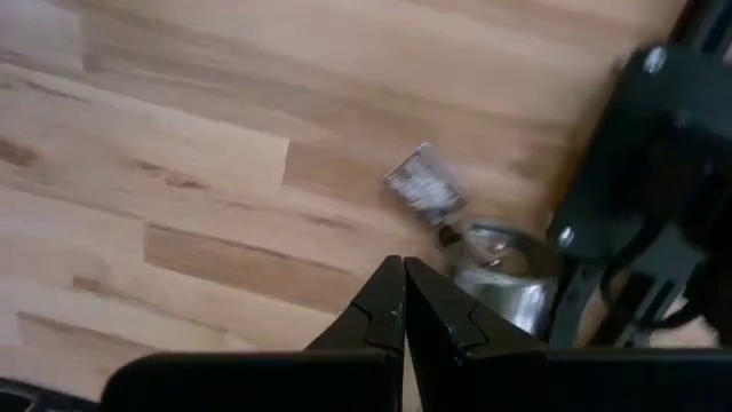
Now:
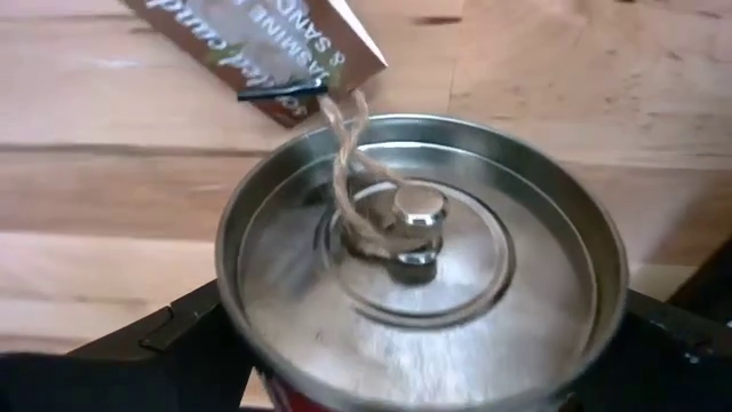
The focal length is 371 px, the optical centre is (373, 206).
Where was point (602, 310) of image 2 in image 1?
on the gripper
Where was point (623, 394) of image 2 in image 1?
on the gripper
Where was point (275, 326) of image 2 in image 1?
moved
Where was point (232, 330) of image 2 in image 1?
on the gripper
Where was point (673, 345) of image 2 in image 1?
on the gripper
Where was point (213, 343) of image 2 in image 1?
on the gripper
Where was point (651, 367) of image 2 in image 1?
on the gripper
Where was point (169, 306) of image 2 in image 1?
on the gripper
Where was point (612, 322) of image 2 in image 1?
on the gripper
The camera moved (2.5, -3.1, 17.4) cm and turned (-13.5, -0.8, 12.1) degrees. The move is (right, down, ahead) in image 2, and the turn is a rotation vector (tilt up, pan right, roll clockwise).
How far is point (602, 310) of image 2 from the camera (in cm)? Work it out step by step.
Same point in image 1: it moves with the camera, so can't triangulate
Estimated depth ≈ 7.7 cm
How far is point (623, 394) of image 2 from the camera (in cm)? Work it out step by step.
Same point in image 1: it moves with the camera, so can't triangulate
Estimated depth ≈ 7.2 cm
